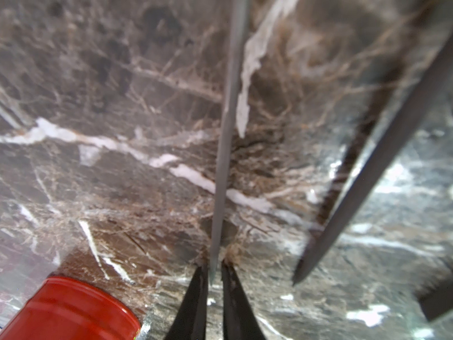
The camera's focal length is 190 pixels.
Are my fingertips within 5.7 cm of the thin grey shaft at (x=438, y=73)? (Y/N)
N
